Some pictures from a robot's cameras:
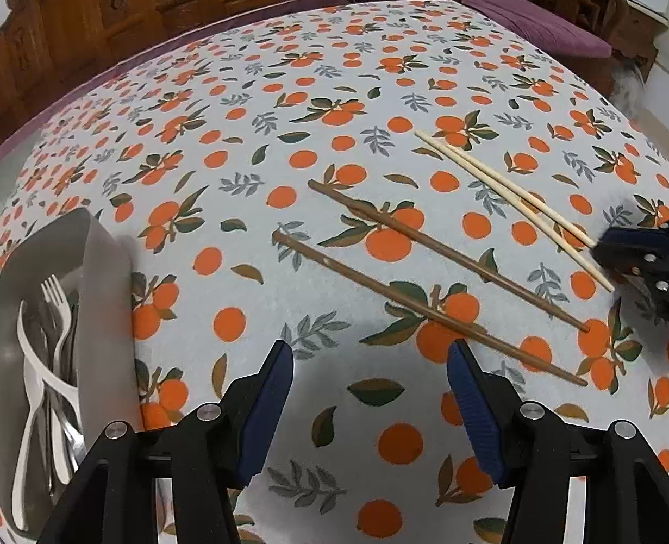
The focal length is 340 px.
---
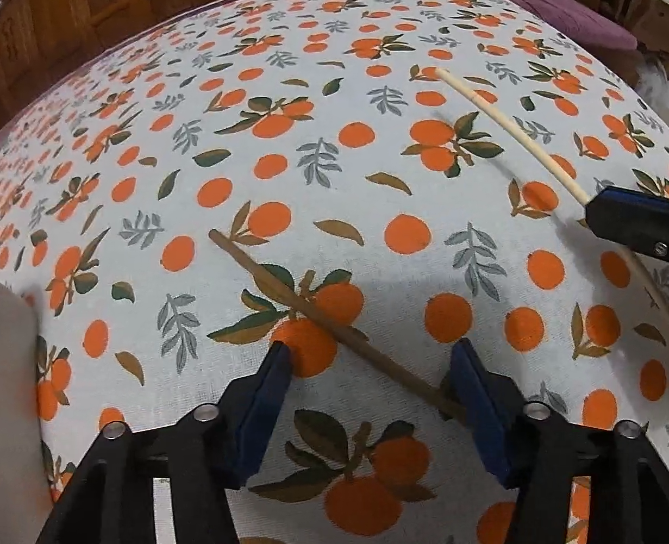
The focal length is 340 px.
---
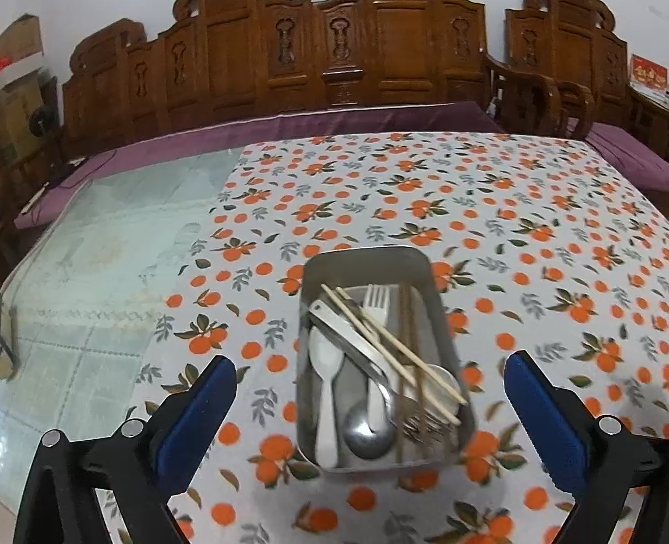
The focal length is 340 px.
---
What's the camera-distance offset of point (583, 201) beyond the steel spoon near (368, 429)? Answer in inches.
8.0
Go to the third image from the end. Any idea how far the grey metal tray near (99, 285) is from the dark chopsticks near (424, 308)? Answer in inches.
7.6
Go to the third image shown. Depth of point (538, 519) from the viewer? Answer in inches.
6.6
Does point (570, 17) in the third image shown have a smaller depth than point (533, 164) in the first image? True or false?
false
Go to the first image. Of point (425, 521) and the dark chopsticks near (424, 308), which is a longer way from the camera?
dark chopsticks near (424, 308)
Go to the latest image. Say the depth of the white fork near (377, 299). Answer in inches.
13.8
